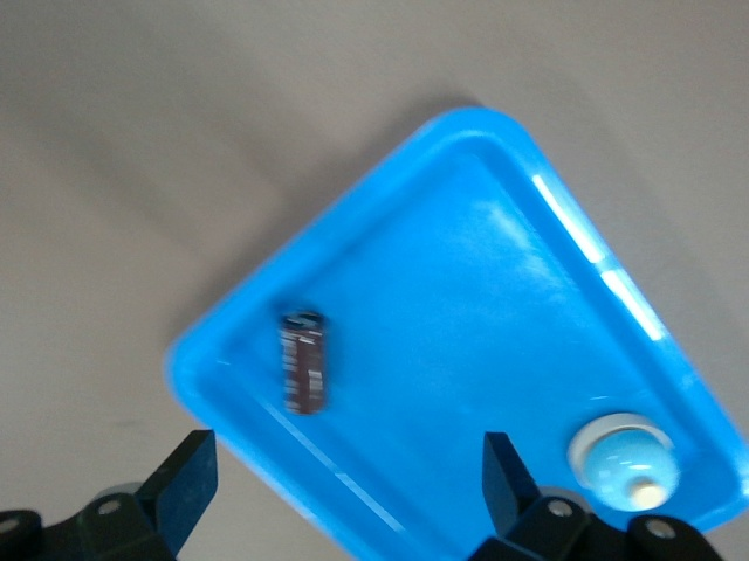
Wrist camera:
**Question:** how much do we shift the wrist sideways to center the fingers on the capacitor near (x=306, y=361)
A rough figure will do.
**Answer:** 3cm to the left

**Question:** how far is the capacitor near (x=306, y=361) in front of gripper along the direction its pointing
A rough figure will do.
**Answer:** 11cm

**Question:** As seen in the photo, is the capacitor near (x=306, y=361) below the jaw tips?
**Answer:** no

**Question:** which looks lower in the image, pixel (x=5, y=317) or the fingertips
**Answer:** the fingertips

